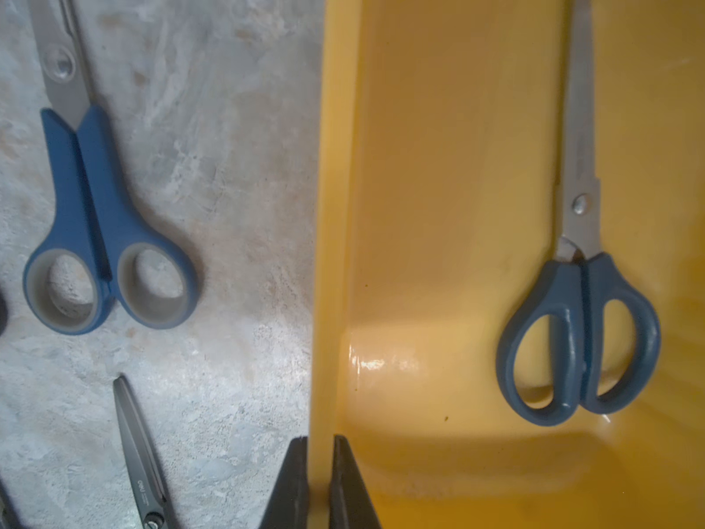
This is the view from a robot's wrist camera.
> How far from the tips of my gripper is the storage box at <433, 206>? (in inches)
3.6 inches
